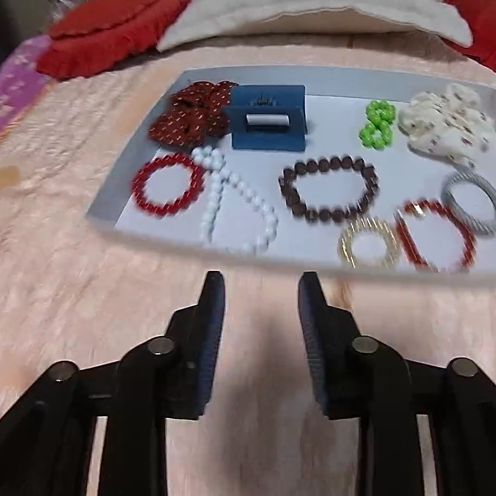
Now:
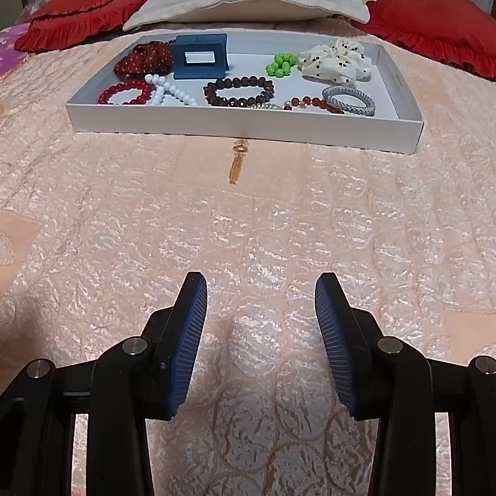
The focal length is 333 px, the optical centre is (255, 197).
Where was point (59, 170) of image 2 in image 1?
[92, 324]
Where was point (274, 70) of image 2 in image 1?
[371, 135]
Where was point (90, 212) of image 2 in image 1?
hidden
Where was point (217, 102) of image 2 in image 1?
[303, 214]
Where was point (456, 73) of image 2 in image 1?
out of view
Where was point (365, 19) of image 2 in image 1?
[468, 42]
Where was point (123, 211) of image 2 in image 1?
hidden
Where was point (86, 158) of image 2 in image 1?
[126, 305]
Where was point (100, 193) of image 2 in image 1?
hidden
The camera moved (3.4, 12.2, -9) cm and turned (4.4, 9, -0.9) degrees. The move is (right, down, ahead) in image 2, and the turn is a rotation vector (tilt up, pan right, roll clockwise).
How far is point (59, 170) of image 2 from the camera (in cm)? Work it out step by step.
In image 1: (92, 324)
Lens distortion: too large to triangulate
Estimated depth ~ 25.8 cm
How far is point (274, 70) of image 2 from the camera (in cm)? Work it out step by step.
In image 1: (371, 135)
Lens distortion: too large to triangulate
Estimated depth ~ 36.9 cm
